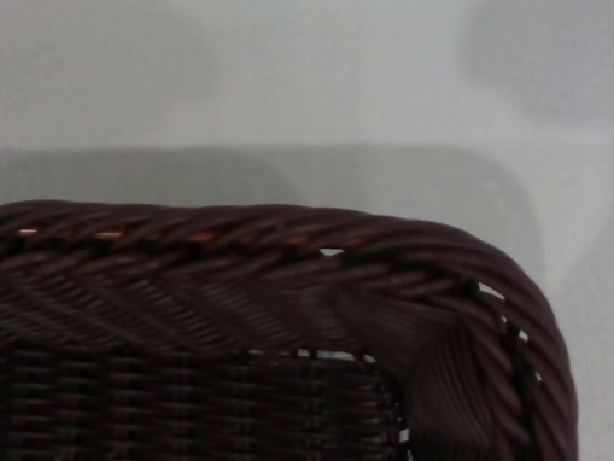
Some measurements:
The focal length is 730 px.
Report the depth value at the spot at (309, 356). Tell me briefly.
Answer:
The scene depth at the spot at (309, 356) is 262 millimetres.
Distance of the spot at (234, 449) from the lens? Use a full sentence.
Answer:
The spot at (234, 449) appears at a camera distance of 256 millimetres.
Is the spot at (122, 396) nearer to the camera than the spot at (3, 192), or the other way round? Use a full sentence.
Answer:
The nearer to the camera, of the spot at (3, 192) and the spot at (122, 396), is the spot at (122, 396).
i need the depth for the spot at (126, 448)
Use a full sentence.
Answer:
In camera coordinates, the spot at (126, 448) has a depth of 255 millimetres.
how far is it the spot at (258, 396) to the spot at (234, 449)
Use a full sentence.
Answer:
Going straight from the spot at (258, 396) to the spot at (234, 449) covers 20 millimetres.
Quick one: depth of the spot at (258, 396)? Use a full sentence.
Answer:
Measured from the camera, the spot at (258, 396) is 260 millimetres away.
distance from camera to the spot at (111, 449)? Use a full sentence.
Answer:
In camera coordinates, the spot at (111, 449) has a depth of 255 millimetres.
